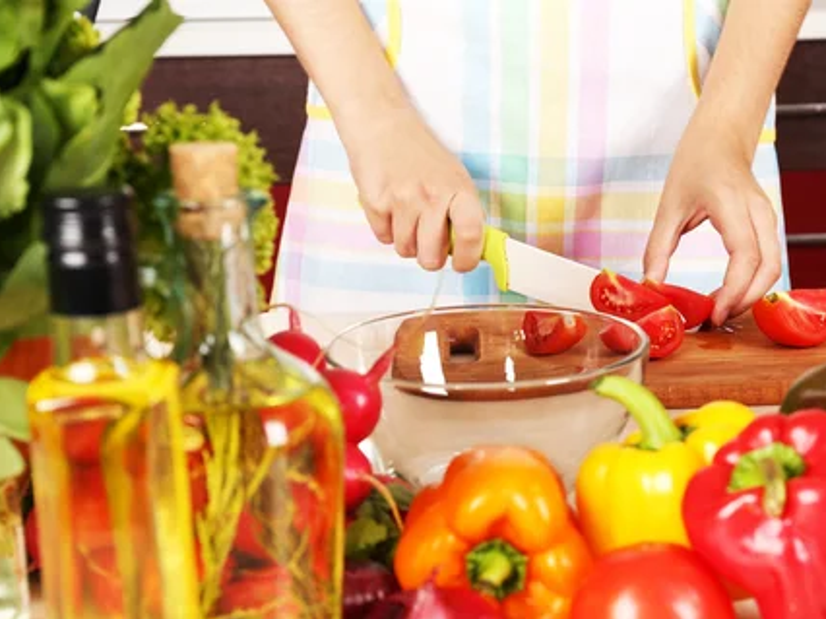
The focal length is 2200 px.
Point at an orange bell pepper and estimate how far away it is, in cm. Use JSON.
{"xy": [499, 540], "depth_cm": 95.9}
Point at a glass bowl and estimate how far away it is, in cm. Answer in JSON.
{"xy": [487, 387], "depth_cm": 104.0}
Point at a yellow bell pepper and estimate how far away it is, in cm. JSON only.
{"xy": [636, 476], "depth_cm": 96.3}
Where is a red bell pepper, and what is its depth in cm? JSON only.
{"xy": [809, 538], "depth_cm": 90.2}
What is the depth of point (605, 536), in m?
0.979
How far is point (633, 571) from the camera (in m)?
0.915
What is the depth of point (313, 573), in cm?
88.6
